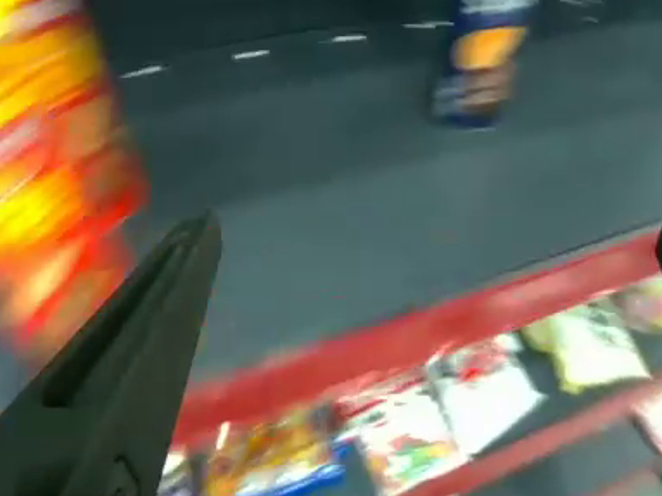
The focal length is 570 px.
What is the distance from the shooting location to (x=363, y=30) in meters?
0.57

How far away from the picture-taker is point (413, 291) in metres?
0.39

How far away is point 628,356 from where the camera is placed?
2.630 ft

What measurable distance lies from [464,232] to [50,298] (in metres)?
0.28

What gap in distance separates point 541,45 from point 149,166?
0.44 meters

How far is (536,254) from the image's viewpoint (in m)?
0.41

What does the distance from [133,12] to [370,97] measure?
0.21 metres

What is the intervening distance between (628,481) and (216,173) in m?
1.08

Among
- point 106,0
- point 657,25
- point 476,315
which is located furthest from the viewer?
point 657,25

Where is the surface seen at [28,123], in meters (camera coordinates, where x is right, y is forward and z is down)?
(-0.129, 0.263, -0.054)

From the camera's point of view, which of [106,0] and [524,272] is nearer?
[524,272]

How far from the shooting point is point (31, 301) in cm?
31.6

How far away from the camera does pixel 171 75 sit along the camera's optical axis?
1.758 ft

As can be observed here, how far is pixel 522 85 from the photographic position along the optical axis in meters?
0.57

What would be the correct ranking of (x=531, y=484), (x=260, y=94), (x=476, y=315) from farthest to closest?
(x=531, y=484) > (x=260, y=94) > (x=476, y=315)

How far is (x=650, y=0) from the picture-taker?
0.66 meters

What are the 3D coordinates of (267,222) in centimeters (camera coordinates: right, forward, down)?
(-4.7, 44.6, -1.9)

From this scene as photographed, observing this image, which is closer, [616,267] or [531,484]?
[616,267]

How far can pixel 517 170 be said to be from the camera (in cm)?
47.9

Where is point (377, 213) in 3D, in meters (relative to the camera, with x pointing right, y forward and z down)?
(0.039, 0.448, -0.027)

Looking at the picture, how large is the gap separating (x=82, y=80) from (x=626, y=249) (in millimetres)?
397

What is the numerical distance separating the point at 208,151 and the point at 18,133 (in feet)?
0.83

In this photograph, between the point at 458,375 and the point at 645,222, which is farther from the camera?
the point at 458,375
